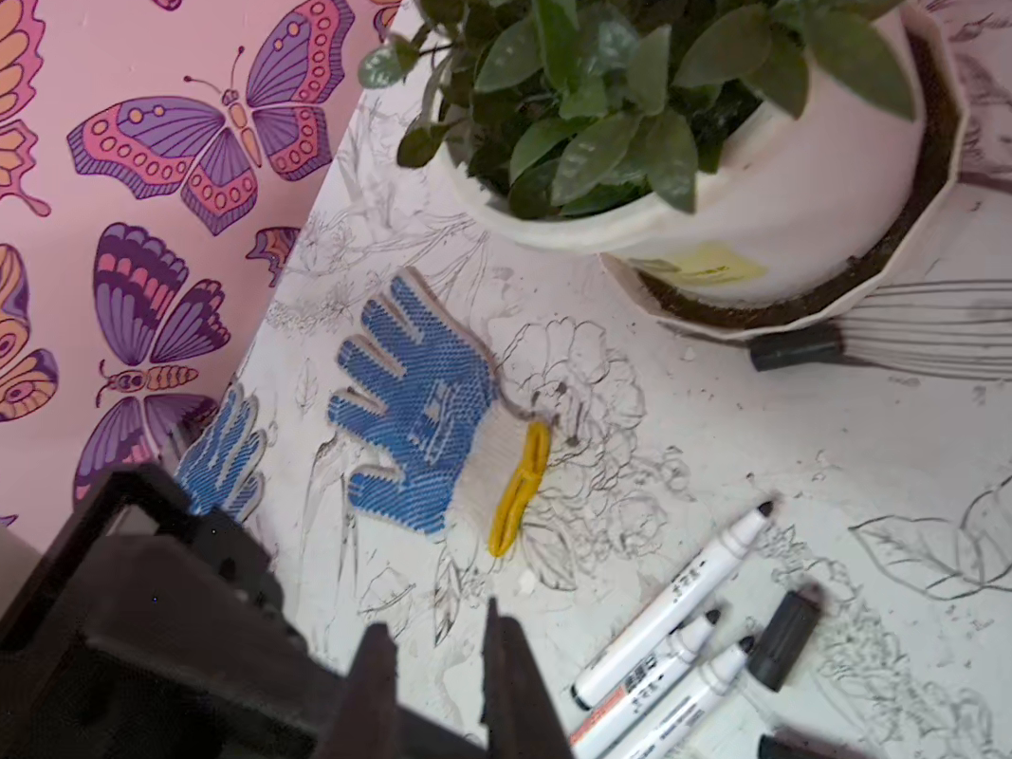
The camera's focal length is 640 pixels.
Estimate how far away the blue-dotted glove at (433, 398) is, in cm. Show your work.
Physical size ≈ 13.2 cm
Edge pixels: (378, 514), (465, 332)
Apparent size = sqrt((465 - 378)^2 + (514 - 332)^2) = 202 px
Distance from the camera = focal length * physical size / apparent size = 640 * 13.2 / 202 = 41.8 cm
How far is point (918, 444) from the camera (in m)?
0.240
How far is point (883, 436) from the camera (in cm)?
24.9
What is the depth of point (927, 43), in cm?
25.9
